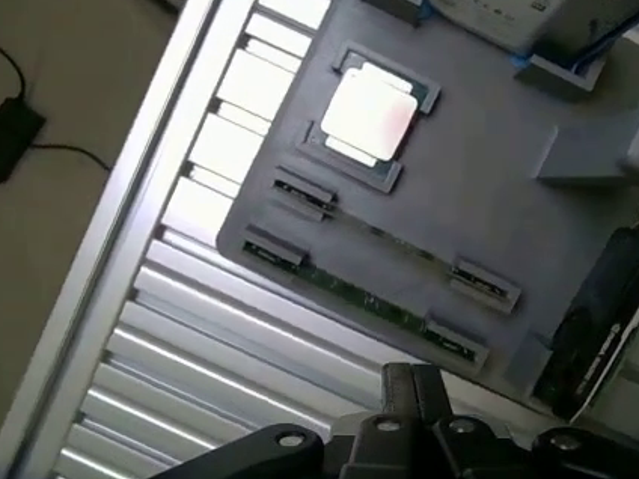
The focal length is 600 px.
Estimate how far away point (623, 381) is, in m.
0.34
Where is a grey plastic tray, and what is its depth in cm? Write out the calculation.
Position in the image: (457, 198)
Edge pixels: (374, 334), (509, 58)
Size in the image = √((509 − 374)² + (334 − 58)²) = 307 px
Real size ≈ 17.1 cm
Distance = focal length × real size / size in the image = 600 × 17.1 / 307 = 33.4 cm
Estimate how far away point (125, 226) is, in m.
0.35
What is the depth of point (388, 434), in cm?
10.6
